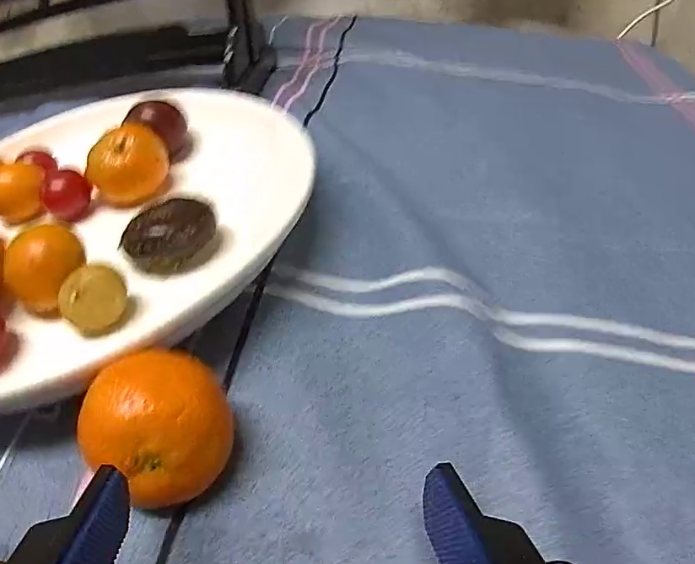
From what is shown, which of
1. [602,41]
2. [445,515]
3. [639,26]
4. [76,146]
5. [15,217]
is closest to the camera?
[445,515]

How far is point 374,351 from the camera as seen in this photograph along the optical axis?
183 mm

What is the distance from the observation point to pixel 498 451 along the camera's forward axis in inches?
5.92

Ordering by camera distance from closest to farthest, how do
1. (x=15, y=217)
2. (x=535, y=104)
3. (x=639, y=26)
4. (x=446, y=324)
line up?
1. (x=446, y=324)
2. (x=15, y=217)
3. (x=535, y=104)
4. (x=639, y=26)

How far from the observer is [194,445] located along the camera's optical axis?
12.6 centimetres

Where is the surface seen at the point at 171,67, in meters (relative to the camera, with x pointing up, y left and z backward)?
(0.180, 0.137, -0.383)

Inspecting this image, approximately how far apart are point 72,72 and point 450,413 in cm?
41.8

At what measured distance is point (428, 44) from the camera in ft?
1.563

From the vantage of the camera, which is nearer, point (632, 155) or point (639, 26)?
point (632, 155)

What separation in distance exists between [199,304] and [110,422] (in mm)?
47

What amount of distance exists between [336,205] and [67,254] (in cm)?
12.9

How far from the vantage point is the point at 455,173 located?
11.20 inches

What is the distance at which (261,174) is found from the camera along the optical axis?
25.0 cm

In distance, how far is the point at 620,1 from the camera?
84.3 cm

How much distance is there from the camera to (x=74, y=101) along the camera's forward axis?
411 mm

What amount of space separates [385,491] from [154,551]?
0.070 m

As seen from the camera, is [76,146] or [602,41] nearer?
[76,146]

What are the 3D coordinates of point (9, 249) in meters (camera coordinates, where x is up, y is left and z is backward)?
(0.017, 0.137, -0.181)

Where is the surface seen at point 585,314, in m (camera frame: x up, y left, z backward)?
(-0.011, -0.099, -0.198)

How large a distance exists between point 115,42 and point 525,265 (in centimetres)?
36.3

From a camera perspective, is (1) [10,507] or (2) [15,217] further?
(2) [15,217]

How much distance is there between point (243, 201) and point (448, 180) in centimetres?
11.2

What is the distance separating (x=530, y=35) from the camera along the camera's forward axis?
519 mm
